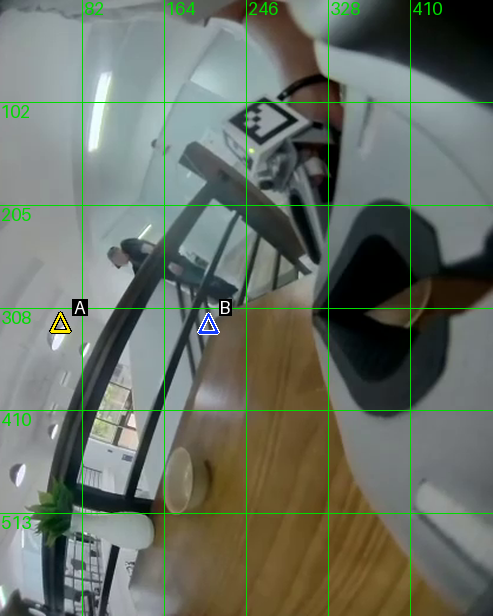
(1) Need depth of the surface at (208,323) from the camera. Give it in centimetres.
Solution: Roughly 231.5 centimetres.
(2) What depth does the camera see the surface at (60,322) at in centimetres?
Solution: Roughly 373.9 centimetres.
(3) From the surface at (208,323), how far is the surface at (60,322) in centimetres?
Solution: Roughly 534.1 centimetres.
